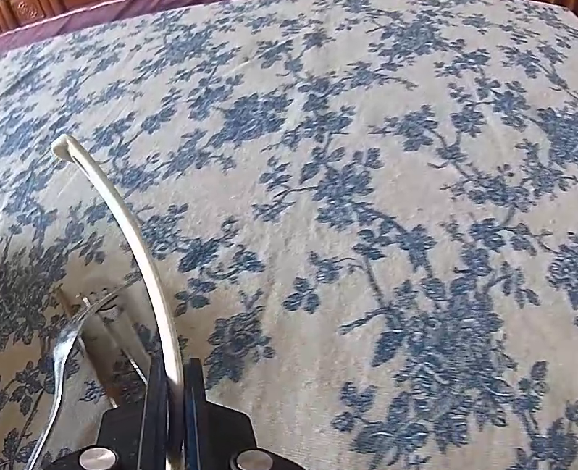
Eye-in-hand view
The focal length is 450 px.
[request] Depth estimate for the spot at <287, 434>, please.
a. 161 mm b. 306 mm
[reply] a.
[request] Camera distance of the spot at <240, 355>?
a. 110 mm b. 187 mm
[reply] b.
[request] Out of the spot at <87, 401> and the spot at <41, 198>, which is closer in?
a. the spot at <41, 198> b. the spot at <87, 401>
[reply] b.
